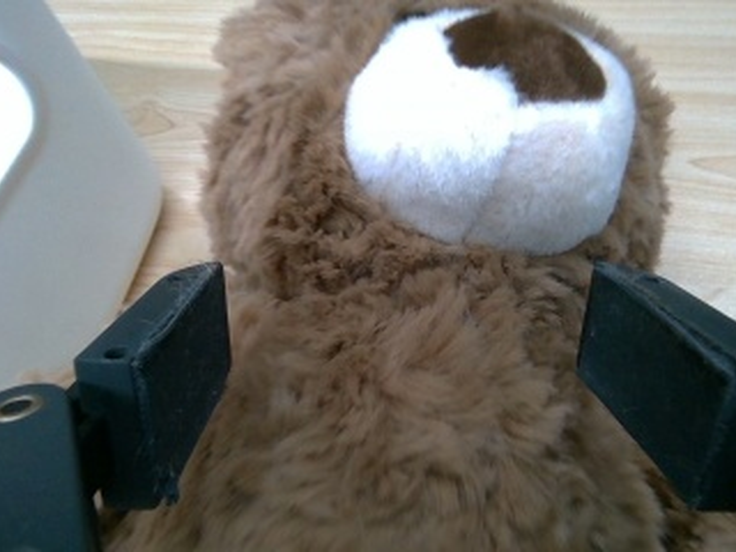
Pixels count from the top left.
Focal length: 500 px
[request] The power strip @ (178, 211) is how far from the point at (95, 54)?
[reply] no power strip visible
